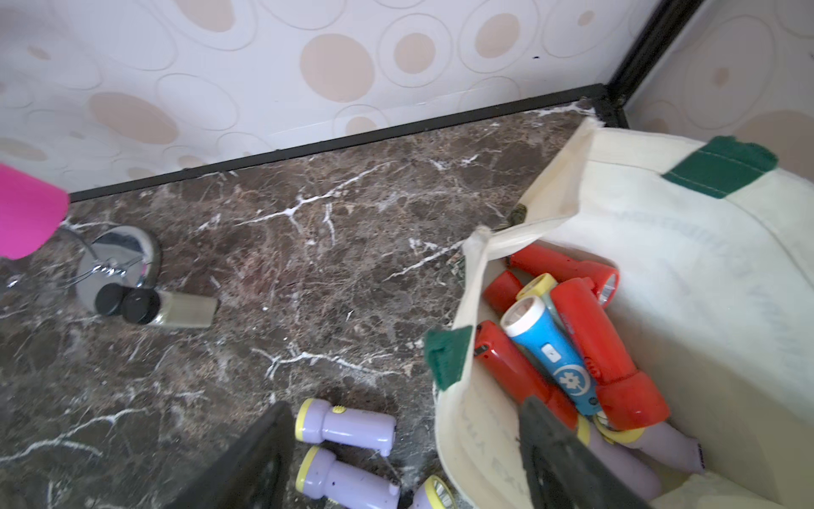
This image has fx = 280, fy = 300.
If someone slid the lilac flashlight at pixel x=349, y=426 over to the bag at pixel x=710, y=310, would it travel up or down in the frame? up
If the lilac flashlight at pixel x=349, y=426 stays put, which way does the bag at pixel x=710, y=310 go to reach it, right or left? left
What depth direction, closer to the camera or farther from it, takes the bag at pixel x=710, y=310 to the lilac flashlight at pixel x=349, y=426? farther
